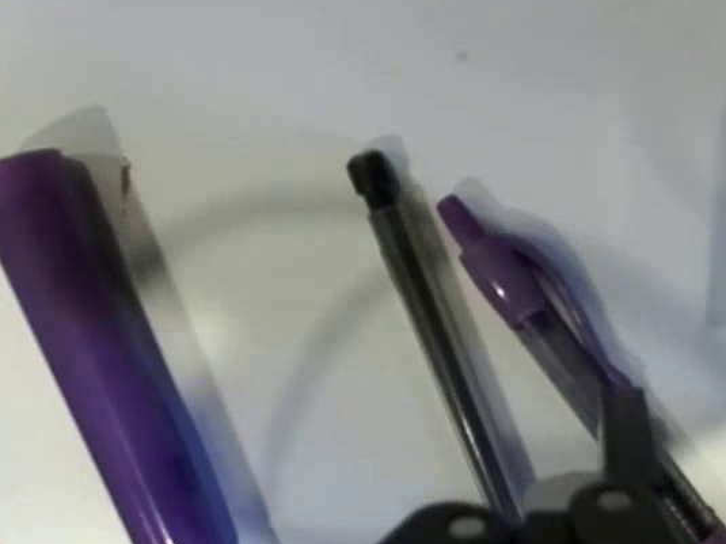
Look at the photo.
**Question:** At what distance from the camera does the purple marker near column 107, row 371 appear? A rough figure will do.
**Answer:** 21 cm.

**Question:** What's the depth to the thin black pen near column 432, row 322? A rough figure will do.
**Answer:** 20 cm.

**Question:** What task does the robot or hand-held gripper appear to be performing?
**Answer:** The gripper appears to be positioned over a white surface to pick up one of the writing instruments, although the exact task is not certain.

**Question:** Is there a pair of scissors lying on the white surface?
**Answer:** No, there are no scissors visible on the white surface.

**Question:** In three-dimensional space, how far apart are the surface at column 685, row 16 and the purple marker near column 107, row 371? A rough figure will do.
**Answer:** 13 cm.

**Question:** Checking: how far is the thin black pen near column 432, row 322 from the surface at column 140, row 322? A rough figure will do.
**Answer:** 6 cm.

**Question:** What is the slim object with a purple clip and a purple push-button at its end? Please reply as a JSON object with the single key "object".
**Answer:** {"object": "pen"}

